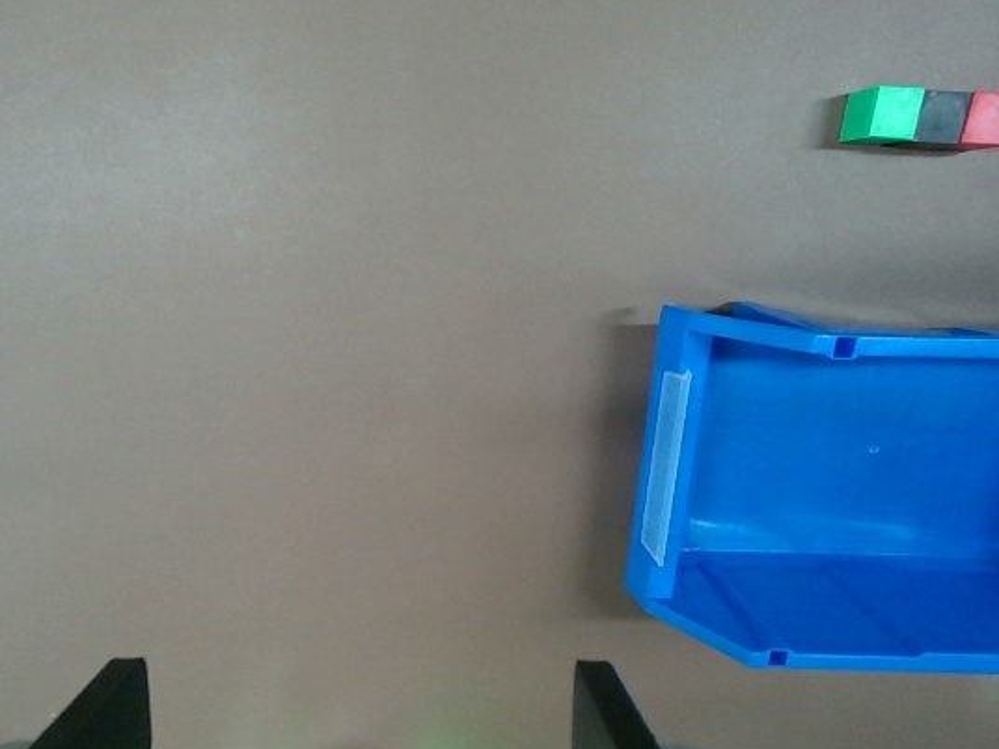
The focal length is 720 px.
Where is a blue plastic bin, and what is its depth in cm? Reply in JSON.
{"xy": [815, 530], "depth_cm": 63.9}
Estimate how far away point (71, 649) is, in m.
0.692
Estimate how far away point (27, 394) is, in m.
0.616
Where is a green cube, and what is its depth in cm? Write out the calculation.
Pixel: (884, 110)
Opposite edges: (882, 86), (882, 142)
Size in the image = 142 - 86 = 56 px
Actual size ~ 3.7 cm
Distance = focal length * actual size / size in the image = 720 * 3.7 / 56 = 47.6 cm
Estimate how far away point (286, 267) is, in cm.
57.9
